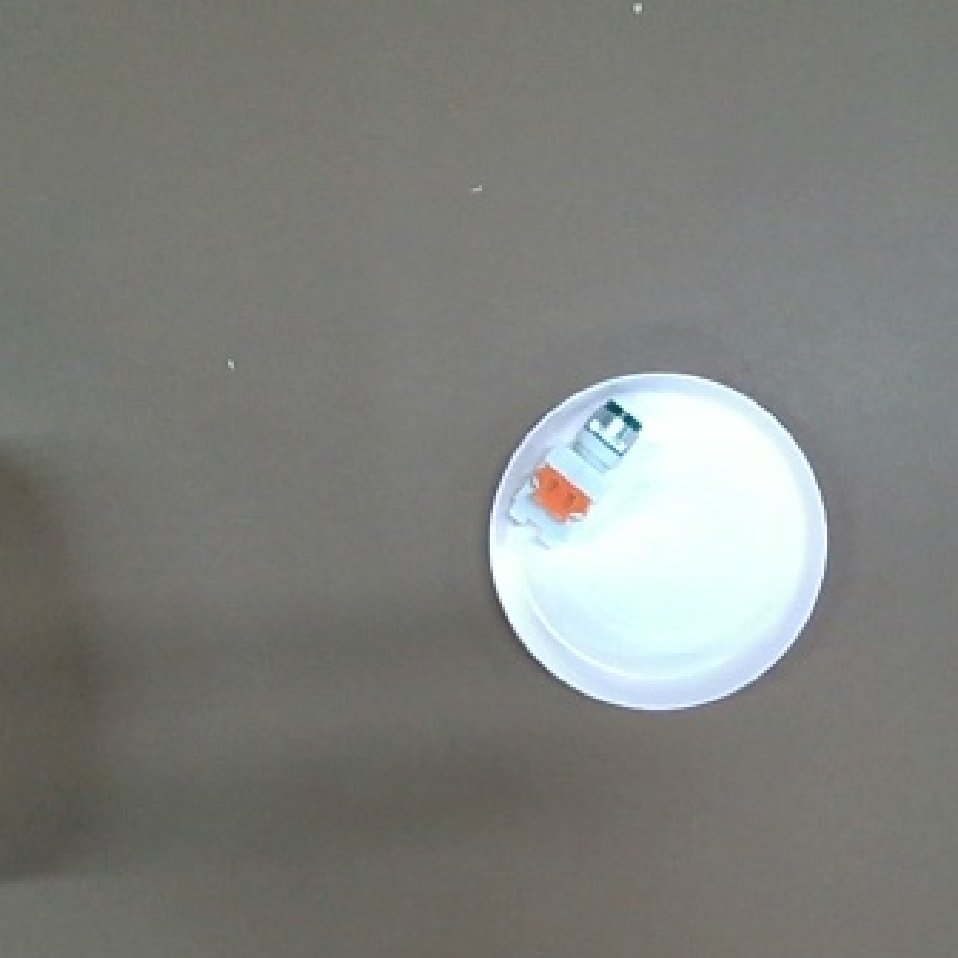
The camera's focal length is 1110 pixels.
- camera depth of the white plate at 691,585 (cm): 62.1
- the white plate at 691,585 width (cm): 18.6
